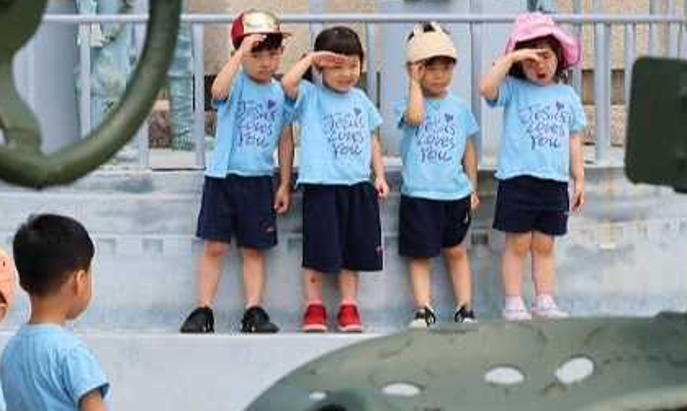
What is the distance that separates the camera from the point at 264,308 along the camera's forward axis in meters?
8.97

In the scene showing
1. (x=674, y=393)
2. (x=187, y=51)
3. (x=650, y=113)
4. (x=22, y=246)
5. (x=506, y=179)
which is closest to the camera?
(x=674, y=393)

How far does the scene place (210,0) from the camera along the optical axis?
13784mm

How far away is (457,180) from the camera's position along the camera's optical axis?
8818 mm

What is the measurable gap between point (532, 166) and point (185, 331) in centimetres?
148

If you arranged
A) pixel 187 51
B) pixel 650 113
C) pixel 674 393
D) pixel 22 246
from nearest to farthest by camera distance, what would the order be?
pixel 674 393
pixel 650 113
pixel 22 246
pixel 187 51

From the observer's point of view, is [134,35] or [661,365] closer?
[661,365]

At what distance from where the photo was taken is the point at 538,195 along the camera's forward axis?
8.88m

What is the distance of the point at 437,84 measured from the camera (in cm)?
881

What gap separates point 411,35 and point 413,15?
0.27 metres

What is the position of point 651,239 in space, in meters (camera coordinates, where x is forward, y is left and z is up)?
(9.50, -1.28, -0.14)

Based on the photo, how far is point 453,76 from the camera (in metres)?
9.88

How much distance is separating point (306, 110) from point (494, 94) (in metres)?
0.75

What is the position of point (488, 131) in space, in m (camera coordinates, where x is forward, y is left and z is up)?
(10.06, -0.64, 0.32)

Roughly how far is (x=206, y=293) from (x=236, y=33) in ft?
3.39

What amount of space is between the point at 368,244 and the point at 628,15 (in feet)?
4.75

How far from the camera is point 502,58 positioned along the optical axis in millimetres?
8867

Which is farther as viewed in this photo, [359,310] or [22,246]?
[359,310]

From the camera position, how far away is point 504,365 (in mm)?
3162

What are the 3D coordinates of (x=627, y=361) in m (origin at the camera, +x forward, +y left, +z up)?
(3.17, -0.39, -0.21)

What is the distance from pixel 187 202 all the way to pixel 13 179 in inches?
248

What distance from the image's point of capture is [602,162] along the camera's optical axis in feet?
31.0

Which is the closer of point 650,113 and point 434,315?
point 650,113
